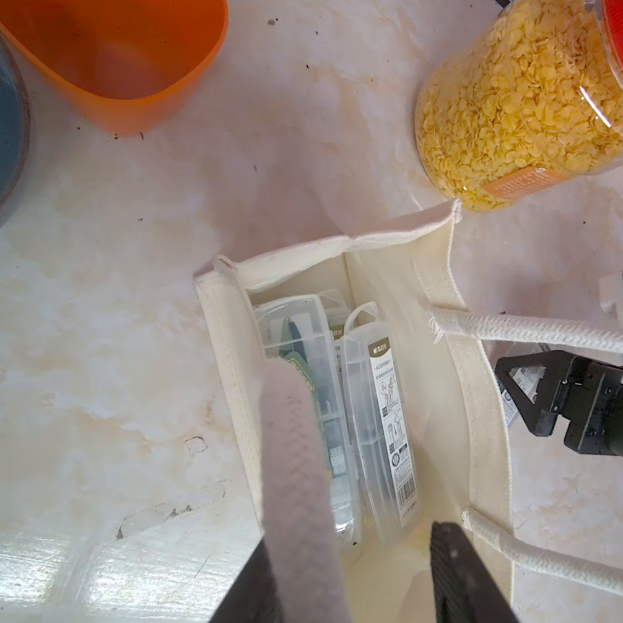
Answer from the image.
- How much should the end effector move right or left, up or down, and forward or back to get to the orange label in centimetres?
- right 13.2 cm, up 2.9 cm and forward 28.4 cm
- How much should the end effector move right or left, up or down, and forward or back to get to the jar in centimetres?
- right 14.4 cm, up 11.1 cm and forward 20.8 cm
